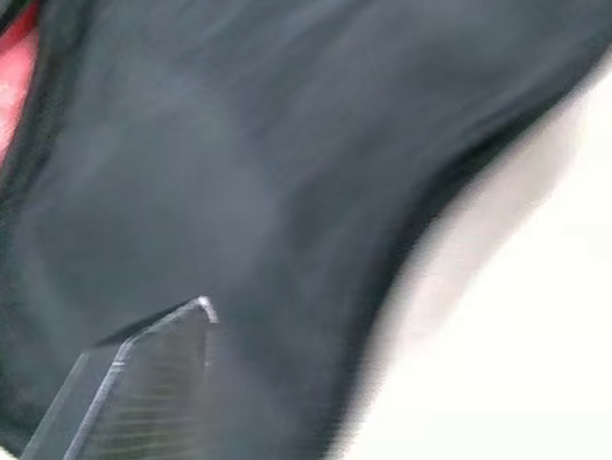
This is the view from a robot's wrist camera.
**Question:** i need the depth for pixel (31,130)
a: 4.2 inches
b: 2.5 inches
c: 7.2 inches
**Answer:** c

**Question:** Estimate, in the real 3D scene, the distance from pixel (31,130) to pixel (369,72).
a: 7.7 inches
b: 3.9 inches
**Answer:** b

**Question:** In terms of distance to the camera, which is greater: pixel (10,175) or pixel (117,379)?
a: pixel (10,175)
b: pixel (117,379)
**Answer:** a

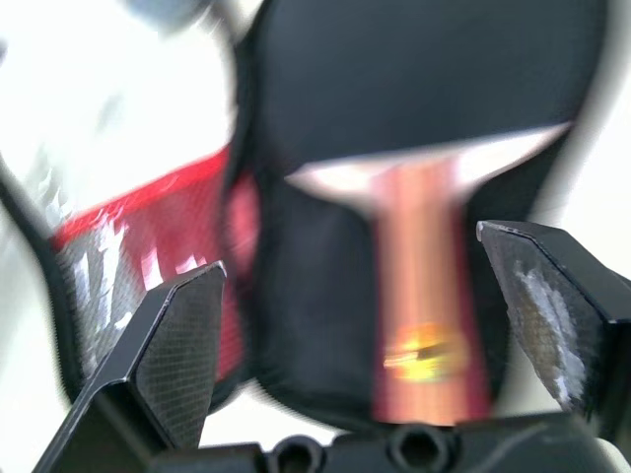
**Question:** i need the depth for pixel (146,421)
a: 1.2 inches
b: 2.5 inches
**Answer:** b

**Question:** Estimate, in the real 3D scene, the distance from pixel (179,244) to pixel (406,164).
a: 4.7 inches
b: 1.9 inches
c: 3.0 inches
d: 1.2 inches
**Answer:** a

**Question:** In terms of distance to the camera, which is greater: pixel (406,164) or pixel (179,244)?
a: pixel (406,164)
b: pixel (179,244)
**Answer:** b

